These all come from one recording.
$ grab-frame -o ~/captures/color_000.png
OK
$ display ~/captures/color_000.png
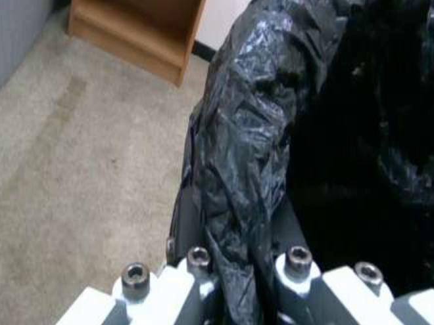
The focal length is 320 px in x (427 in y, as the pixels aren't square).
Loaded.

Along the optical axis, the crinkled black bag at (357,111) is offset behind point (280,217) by 8.3 centimeters.
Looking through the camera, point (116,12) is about 114.3 centimeters away.
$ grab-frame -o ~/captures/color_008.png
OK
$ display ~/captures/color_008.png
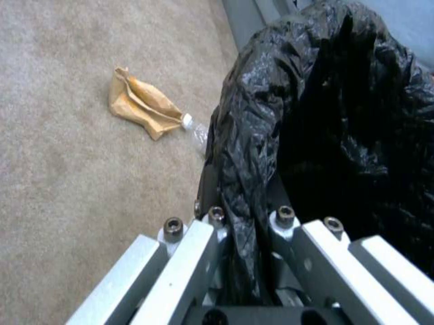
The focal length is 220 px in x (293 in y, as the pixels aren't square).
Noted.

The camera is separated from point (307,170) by 20.4 centimeters.
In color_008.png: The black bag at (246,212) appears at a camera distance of 9.9 centimeters.
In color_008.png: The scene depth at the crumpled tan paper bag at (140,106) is 53.7 centimeters.
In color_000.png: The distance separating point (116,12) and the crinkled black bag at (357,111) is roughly 111.5 centimeters.
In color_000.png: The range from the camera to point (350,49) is 16.8 centimeters.
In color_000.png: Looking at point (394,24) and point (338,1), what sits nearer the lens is point (338,1).
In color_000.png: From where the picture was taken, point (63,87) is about 82.4 centimeters away.
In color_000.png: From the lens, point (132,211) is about 65.4 centimeters away.
